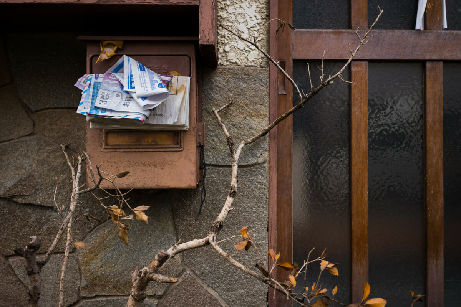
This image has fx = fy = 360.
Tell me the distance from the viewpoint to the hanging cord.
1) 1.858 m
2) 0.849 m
2
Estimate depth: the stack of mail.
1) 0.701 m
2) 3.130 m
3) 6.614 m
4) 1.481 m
1
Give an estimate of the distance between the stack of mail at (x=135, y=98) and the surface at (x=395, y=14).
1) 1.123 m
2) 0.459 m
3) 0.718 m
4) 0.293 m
3
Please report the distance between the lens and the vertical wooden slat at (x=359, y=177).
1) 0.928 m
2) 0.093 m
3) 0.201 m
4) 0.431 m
1
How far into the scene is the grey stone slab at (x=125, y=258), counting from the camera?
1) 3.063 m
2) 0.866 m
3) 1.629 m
2
